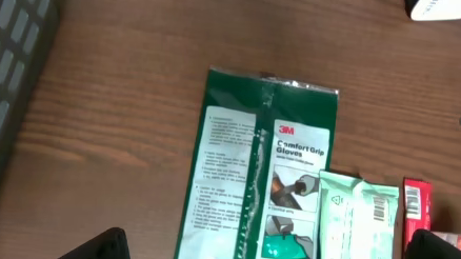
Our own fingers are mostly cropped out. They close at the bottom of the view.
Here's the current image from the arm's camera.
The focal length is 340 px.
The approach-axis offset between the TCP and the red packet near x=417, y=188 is 22.2 cm.
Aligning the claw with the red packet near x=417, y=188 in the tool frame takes 16.0 cm to the right and 14.3 cm down.
